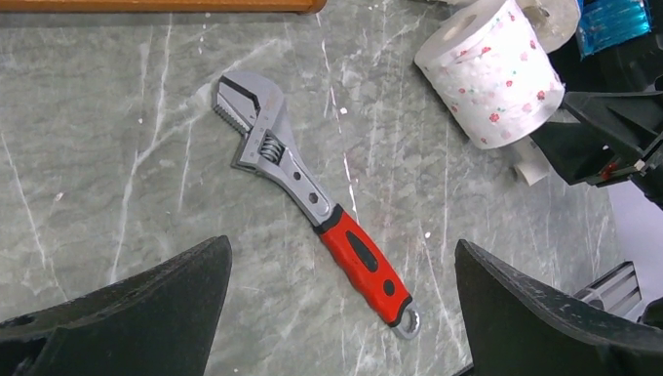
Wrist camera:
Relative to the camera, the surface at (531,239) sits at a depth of 20.6 inches.
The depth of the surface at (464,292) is 5.3 inches.
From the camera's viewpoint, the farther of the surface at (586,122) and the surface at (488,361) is the surface at (586,122).
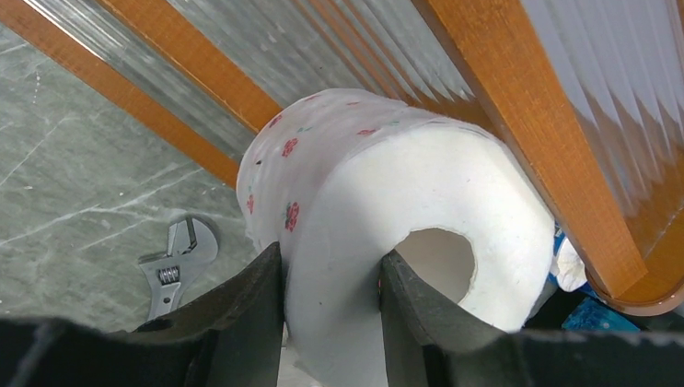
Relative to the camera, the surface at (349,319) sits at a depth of 5.2 inches.
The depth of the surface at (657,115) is 6.0 inches.
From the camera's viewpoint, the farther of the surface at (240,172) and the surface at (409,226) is the surface at (240,172).
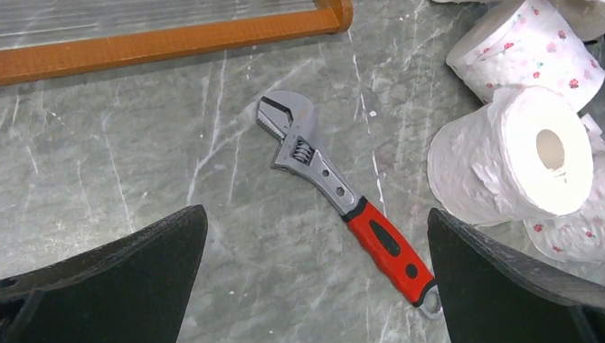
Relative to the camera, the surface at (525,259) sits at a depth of 3.6 inches.
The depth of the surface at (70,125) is 11.5 inches.
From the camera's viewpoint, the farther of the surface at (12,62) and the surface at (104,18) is the surface at (104,18).
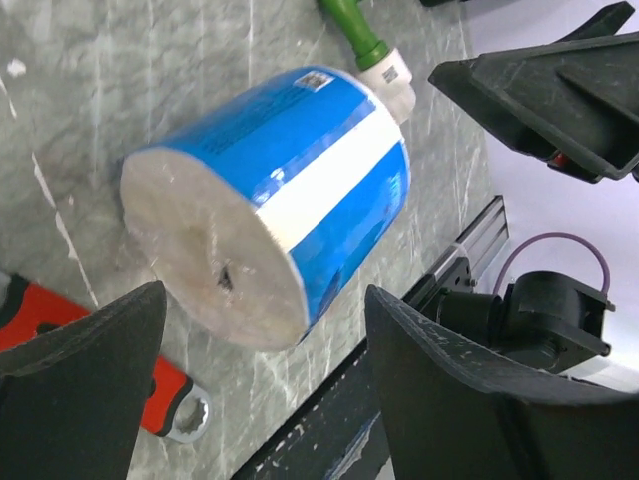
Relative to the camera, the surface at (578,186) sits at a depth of 25.3 inches.
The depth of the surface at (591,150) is 8.3 inches.
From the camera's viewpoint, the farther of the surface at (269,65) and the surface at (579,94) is the surface at (269,65).
